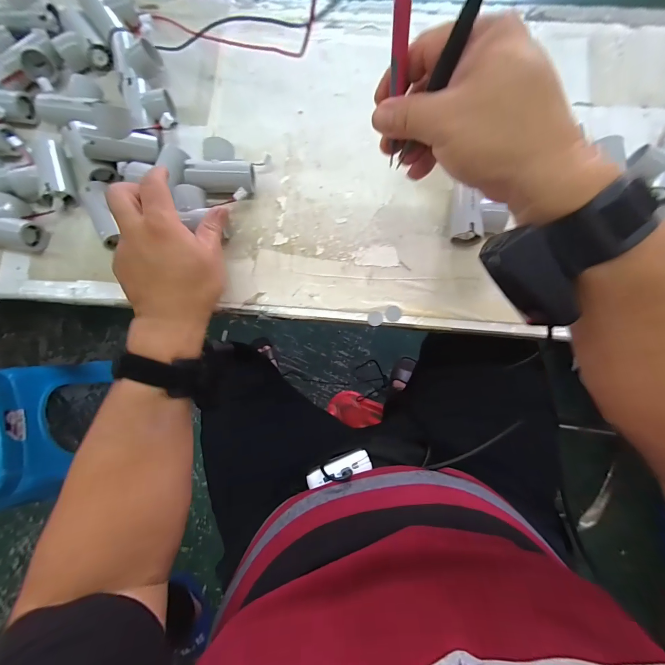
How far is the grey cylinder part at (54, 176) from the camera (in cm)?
37.9
